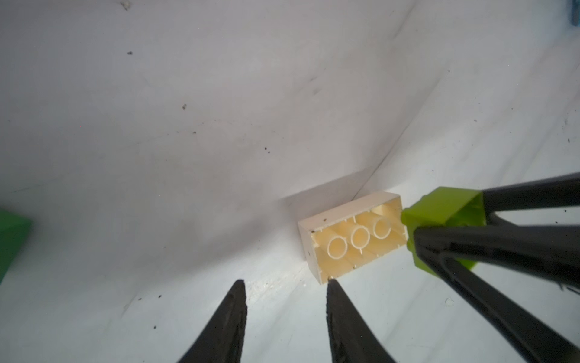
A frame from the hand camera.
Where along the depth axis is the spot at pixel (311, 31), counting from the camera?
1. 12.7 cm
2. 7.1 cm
1
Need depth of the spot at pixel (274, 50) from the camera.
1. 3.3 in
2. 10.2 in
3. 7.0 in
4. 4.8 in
4
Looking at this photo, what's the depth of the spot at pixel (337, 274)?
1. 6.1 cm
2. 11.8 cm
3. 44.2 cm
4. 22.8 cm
2
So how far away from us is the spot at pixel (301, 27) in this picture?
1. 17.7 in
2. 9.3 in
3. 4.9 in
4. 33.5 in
3
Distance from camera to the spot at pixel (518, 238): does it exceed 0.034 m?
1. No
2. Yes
2
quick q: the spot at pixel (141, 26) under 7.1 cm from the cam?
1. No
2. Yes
1
